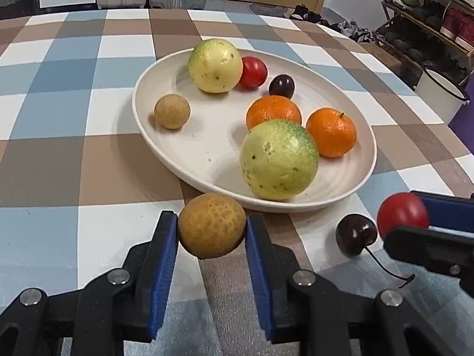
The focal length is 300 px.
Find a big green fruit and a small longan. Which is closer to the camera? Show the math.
Big green fruit: pixel (278, 159), depth: about 18.8 cm
Small longan: pixel (172, 111), depth: about 24.0 cm
Compare the depths: 18.8 < 24.0
Closer to the camera: big green fruit
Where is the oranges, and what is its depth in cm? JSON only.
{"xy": [331, 133], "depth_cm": 24.6}
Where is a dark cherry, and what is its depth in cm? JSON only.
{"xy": [355, 235], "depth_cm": 18.5}
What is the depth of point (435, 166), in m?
0.296
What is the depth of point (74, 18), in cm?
44.9
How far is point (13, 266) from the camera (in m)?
0.146
